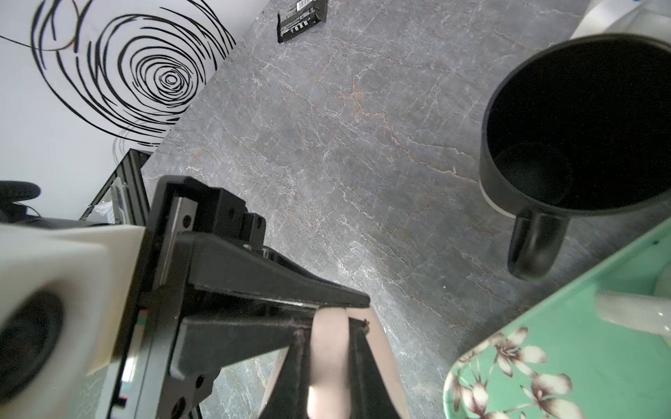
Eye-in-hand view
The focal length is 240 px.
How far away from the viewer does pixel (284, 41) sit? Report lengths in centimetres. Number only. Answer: 37.0
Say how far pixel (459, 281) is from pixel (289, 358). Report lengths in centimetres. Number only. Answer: 19.6
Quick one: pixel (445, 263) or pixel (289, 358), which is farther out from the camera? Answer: pixel (445, 263)
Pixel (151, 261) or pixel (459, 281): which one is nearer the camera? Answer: pixel (151, 261)
